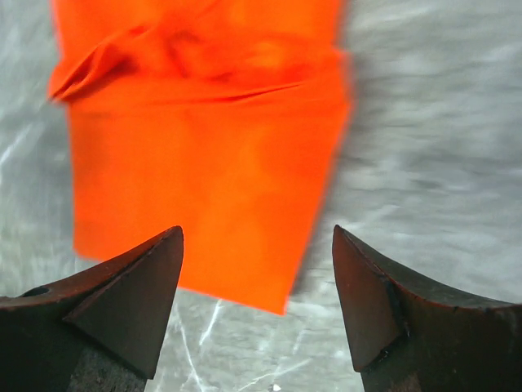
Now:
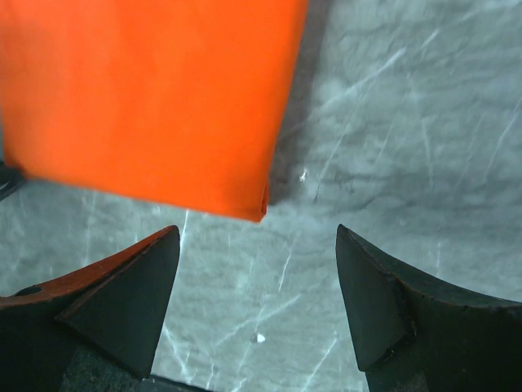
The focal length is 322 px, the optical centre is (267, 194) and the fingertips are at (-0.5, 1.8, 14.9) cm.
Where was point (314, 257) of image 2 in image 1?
[322, 333]
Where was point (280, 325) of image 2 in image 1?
[292, 379]
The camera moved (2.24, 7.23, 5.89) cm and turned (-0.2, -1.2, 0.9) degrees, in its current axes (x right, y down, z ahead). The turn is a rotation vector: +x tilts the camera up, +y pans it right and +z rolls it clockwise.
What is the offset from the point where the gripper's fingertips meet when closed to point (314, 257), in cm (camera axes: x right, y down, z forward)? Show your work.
In image 1: (322, 333)
Lens distortion: small
Corrected for the turn = (322, 333) rotated by (0.2, 1.2, -0.9) degrees = (331, 331)
Disparity in y = 331 − 257 = 74 px
Pixels from centre = 331 − 194 = 137 px
Depth = (focal length × move down − pixels from centre × move ahead) ÷ disparity = (322 × 7.23 − 137 × 5.89) ÷ 74 = (2328.06 − 806.93) ÷ 74 = 1521.13 ÷ 74 = 20.6 cm
Right of the camera = (x − centre x) × depth ÷ focal length = (314 − 267) × 20.6 ÷ 322 = 3.0 cm
Down from the camera = (y − centre y) × depth ÷ focal length = (257 − 194) × 20.6 ÷ 322 = 4.0 cm
From the fingertips = (right, down, depth) − fingertips = (3.0, 4.0, 20.6) − (-0.5, 1.8, 14.9) = (3.5, 2.2, 5.7) cm
Is that point where the fingertips would close? no
